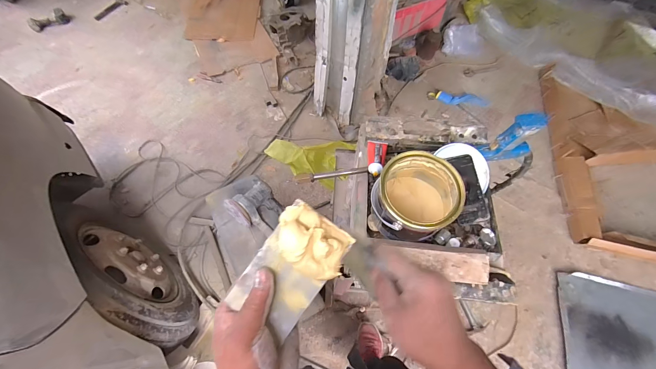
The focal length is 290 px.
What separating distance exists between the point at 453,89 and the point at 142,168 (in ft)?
7.07

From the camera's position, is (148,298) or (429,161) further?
(148,298)

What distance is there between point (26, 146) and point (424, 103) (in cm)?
205.6

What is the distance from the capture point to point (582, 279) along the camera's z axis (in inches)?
56.60

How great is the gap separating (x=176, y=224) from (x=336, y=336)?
1.01 meters

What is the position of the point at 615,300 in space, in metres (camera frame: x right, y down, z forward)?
(1.375, 0.553, 1.387)

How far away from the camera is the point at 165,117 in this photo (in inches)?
77.45

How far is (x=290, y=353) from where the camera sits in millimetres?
304

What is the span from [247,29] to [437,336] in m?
2.56

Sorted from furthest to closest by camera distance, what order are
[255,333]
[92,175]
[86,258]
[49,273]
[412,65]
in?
[412,65] > [92,175] > [86,258] > [49,273] > [255,333]

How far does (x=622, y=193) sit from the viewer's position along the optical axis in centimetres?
170.4

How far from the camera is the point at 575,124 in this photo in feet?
6.02

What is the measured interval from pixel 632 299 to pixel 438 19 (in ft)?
6.72

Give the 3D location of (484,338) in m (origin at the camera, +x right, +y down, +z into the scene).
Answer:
(0.733, 0.724, 1.359)

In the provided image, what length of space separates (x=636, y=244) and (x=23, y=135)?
264.2 centimetres

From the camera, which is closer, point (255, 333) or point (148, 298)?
point (255, 333)

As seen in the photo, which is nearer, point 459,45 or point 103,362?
point 103,362

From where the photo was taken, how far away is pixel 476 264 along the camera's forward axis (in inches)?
23.19

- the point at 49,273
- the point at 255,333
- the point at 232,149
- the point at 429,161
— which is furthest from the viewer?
the point at 232,149

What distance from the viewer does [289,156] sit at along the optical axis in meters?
1.73

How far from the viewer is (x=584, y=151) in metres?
1.78

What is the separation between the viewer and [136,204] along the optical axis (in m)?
1.63

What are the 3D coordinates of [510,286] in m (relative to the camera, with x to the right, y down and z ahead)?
(0.384, 0.214, 0.609)
